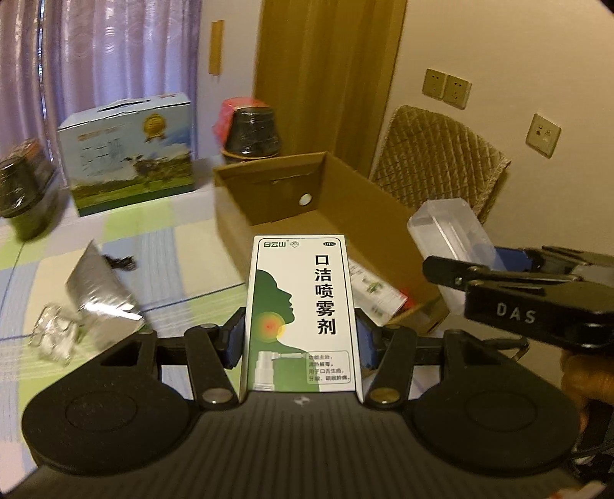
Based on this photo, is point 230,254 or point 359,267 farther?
point 230,254

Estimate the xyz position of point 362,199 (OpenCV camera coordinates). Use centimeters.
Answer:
(9.9, -7.2, 45.5)

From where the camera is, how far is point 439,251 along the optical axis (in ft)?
0.616

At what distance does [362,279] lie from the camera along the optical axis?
376mm

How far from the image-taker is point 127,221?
486 millimetres

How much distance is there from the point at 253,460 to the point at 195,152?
5.332 ft

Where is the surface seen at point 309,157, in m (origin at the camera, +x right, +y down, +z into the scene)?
(0.013, -0.151, 0.485)

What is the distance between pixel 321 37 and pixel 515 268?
2.526 feet

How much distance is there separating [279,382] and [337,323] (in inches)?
1.57

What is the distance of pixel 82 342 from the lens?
0.287m

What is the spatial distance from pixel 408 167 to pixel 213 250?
66.5cm

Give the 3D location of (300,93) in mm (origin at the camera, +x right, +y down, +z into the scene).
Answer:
(-5, -431, 740)

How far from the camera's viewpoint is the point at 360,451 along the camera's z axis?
0.043m

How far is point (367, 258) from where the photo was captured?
487 mm

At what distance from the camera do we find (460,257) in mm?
175

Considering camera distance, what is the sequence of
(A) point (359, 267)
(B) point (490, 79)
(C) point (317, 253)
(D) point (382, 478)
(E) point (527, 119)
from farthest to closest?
(B) point (490, 79)
(E) point (527, 119)
(A) point (359, 267)
(C) point (317, 253)
(D) point (382, 478)

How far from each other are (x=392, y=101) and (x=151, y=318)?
0.973m

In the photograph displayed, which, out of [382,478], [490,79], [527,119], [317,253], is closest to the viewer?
[382,478]

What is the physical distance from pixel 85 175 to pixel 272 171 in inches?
14.81

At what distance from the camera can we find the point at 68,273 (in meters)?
0.364

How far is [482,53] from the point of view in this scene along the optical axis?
0.547 metres

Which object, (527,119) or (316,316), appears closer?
(316,316)

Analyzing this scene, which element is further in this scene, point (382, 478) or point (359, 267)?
point (359, 267)
